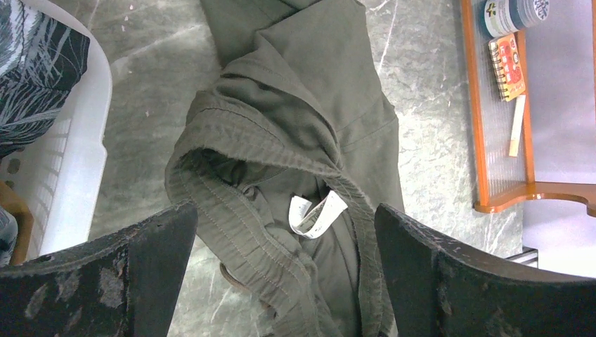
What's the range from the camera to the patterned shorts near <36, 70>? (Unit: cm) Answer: Looks like 12.3 centimeters.
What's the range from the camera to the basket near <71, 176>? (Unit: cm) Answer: Looks like 14.7 centimeters.
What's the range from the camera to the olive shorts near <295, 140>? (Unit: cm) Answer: Looks like 29.2 centimeters.
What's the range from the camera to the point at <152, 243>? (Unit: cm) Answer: Looks like 10.3 centimeters.
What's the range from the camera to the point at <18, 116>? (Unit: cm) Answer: Looks like 13.5 centimeters.
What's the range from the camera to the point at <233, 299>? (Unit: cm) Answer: Looks like 30.0 centimeters.
